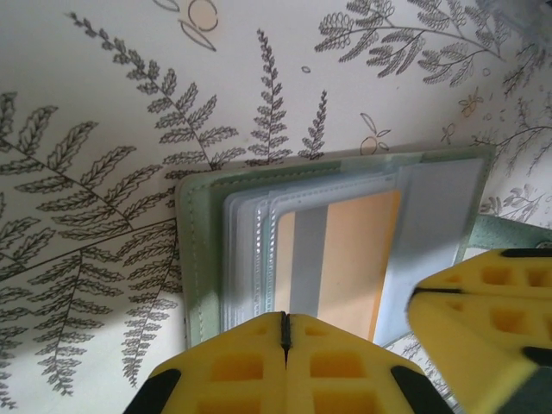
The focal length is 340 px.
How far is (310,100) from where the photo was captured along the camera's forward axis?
4.13 inches

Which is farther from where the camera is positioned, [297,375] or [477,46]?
[477,46]

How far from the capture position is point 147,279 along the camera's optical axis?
0.315 feet

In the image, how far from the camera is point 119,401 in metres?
0.105

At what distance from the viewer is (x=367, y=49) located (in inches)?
4.34

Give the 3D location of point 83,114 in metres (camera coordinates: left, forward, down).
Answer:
(0.044, 0.074, -0.021)

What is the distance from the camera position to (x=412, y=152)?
0.465ft

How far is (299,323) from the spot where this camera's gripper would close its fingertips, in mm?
12

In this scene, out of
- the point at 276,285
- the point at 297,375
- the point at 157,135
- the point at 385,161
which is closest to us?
the point at 297,375

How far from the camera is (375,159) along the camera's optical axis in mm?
130

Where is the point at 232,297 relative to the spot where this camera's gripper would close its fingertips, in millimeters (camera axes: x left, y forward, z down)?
(17, 13, -6)

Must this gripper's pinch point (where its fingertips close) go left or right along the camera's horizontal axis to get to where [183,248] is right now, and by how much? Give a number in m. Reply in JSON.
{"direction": "left", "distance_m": 0.030}

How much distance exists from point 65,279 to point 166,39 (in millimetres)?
64

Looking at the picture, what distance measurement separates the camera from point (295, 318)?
8.6 centimetres

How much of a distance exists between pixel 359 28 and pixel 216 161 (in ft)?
0.205

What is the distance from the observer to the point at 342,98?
4.40 inches

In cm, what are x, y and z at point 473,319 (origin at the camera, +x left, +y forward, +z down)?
(-6.0, 10.3, 3.5)

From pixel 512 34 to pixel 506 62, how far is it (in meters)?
0.012

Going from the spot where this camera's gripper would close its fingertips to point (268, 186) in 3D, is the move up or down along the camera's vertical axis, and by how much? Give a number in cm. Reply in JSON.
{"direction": "up", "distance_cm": 4.1}

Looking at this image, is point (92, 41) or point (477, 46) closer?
point (92, 41)

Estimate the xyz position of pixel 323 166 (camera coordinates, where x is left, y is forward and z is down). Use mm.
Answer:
(-15, 117, -14)

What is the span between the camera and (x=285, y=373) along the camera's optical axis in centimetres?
6.2

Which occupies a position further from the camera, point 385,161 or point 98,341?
point 385,161

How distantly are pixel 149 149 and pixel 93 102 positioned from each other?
0.053 feet

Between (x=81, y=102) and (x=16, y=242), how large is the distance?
35mm

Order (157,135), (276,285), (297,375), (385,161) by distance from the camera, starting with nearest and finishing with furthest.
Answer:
1. (297,375)
2. (157,135)
3. (276,285)
4. (385,161)
